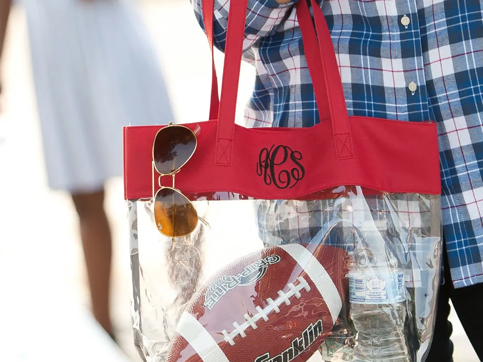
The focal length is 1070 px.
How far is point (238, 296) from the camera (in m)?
1.218
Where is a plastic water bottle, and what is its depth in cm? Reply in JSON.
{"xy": [378, 316], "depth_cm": 122.8}
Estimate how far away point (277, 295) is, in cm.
121.7
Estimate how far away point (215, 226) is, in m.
1.277
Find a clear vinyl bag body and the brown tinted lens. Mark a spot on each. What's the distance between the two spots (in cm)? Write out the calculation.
Clear vinyl bag body: at (289, 295), depth: about 121.6 cm
Brown tinted lens: at (173, 148), depth: about 124.2 cm
Offset across the image: about 21.5 cm
Depth offset = 124.2 - 121.6 = 2.6 cm
Distance = sqrt(offset across the image^2 + depth offset^2) = sqrt(21.5^2 + 2.6^2) = 21.7 cm
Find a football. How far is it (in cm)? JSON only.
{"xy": [256, 320], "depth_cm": 121.2}
